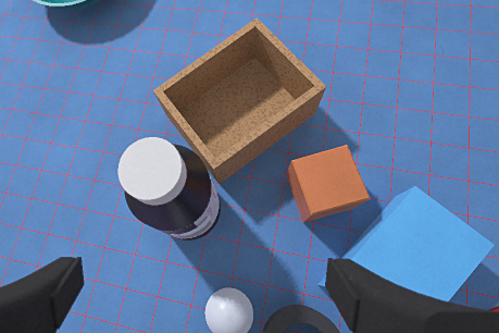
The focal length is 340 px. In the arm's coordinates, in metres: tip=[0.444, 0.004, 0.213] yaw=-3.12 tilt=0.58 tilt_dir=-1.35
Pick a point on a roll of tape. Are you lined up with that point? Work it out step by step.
Roll of tape: pixel (300, 317)
Where the gripper would land: (227, 270)
Error right in the picture ≈ 0.045 m
Error up in the picture ≈ -0.027 m
Picture right, in the arm's axes = (cos(yaw), sin(yaw)) = (cos(-3.12), sin(-3.12)) = (-1.000, -0.022)
Picture up, in the arm's axes = (-sin(yaw), cos(yaw)) = (0.022, -1.000)
Move = error right × picture right + error up × picture up = 0.045 × (-1.000, -0.022) + (-0.027) × (0.022, -1.000) = (-0.046, 0.026) m
Goal = tip + move = (0.444, 0.004) + (-0.046, 0.026) = (0.398, 0.030) m
Length of the move = √((-0.046)² + 0.026²) = 0.053 m
Lined up (within 0.02 m)? 0.053 ≥ 0.02, so no
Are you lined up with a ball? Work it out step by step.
Ball: pixel (228, 313)
Where the gripper would land: (227, 270)
Error right in the picture ≈ 0.002 m
Error up in the picture ≈ -0.024 m
Picture right, in the arm's axes = (cos(yaw), sin(yaw)) = (cos(-3.12), sin(-3.12)) = (-1.000, -0.022)
Picture up, in the arm's axes = (-sin(yaw), cos(yaw)) = (0.022, -1.000)
Move = error right × picture right + error up × picture up = 0.002 × (-1.000, -0.022) + (-0.024) × (0.022, -1.000) = (-0.003, 0.024) m
Goal = tip + move = (0.444, 0.004) + (-0.003, 0.024) = (0.441, 0.028) m
Length of the move = √((-0.003)² + 0.024²) = 0.024 m
Lined up (within 0.02 m)? 0.024 ≥ 0.02, so no
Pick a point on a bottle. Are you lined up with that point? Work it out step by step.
Bottle: pixel (169, 188)
Where the gripper would land: (227, 270)
Error right in the picture ≈ -0.019 m
Error up in the picture ≈ 0.035 m
Picture right, in the arm's axes = (cos(yaw), sin(yaw)) = (cos(-3.12), sin(-3.12)) = (-1.000, -0.022)
Picture up, in the arm's axes = (-sin(yaw), cos(yaw)) = (0.022, -1.000)
Move = error right × picture right + error up × picture up = -0.019 × (-1.000, -0.022) + 0.035 × (0.022, -1.000) = (0.020, -0.035) m
Goal = tip + move = (0.444, 0.004) + (0.020, -0.035) = (0.464, -0.031) m
Length of the move = √(0.020² + (-0.035)²) = 0.040 m
Lined up (within 0.02 m)? 0.040 ≥ 0.02, so no
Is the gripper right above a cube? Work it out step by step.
Cube: pixel (326, 183)
Where the gripper would land: (227, 270)
Error right in the picture ≈ 0.065 m
Error up in the picture ≈ 0.053 m
Picture right, in the arm's axes = (cos(yaw), sin(yaw)) = (cos(-3.12), sin(-3.12)) = (-1.000, -0.022)
Picture up, in the arm's axes = (-sin(yaw), cos(yaw)) = (0.022, -1.000)
Move = error right × picture right + error up × picture up = 0.065 × (-1.000, -0.022) + 0.053 × (0.022, -1.000) = (-0.064, -0.054) m
Goal = tip + move = (0.444, 0.004) + (-0.064, -0.054) = (0.380, -0.050) m
Length of the move = √((-0.064)² + (-0.054)²) = 0.084 m
Lined up (within 0.02 m)? 0.084 ≥ 0.02, so no
